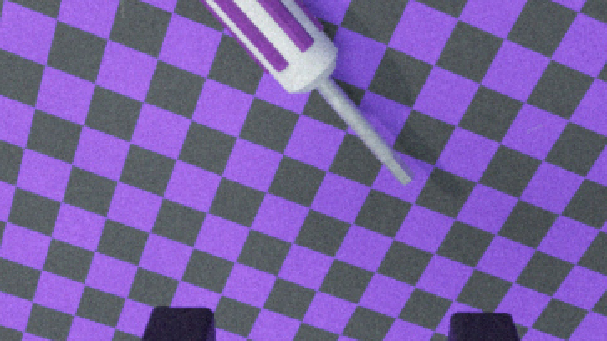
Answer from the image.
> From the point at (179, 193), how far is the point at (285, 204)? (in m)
It's about 0.033 metres.
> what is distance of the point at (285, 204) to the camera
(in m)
About 0.213 metres from the camera.
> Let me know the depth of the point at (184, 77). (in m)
0.194 metres from the camera.
